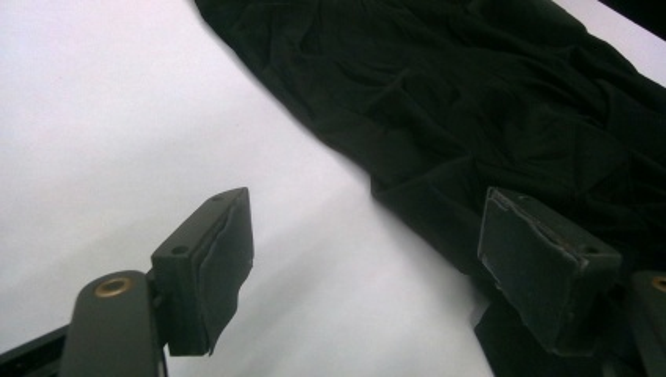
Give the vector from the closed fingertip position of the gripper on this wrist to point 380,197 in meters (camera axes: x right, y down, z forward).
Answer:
(0.015, -0.003, 0.064)

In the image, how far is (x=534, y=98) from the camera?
24.2 cm

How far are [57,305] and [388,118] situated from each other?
177 mm

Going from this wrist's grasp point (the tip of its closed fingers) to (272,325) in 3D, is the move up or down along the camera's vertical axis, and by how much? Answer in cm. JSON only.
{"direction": "down", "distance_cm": 4.6}

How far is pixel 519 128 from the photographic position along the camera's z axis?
0.746ft

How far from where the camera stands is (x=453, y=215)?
6.74 inches

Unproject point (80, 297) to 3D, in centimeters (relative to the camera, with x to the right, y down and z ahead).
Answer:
(-4.5, 1.9, 6.0)

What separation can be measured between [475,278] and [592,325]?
10.5 centimetres

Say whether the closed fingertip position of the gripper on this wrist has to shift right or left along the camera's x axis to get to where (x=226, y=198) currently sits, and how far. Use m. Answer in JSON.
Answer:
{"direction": "left", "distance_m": 0.038}

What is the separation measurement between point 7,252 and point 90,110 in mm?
75

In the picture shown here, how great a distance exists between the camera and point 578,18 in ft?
1.222

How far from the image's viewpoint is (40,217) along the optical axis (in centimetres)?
13.5

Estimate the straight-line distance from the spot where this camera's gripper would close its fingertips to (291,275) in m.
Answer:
0.052

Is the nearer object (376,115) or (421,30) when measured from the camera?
(376,115)

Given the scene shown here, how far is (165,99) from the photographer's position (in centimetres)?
18.2

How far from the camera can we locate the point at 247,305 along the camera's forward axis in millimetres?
135

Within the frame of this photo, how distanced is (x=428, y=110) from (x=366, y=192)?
7.1 cm

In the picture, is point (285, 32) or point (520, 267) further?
point (285, 32)

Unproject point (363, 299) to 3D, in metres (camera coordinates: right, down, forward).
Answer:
(0.013, 0.048, 0.147)

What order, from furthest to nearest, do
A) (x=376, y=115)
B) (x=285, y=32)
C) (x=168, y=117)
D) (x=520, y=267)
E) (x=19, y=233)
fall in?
(x=285, y=32)
(x=376, y=115)
(x=168, y=117)
(x=19, y=233)
(x=520, y=267)

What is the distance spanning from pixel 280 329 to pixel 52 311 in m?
0.080

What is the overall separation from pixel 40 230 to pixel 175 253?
107 millimetres

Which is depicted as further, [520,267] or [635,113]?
[635,113]

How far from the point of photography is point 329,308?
0.142m

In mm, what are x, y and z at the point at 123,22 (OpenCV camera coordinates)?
(-129, -102, 207)

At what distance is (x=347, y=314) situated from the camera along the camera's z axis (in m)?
0.142

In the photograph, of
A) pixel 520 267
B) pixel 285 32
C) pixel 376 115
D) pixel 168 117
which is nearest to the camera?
pixel 520 267
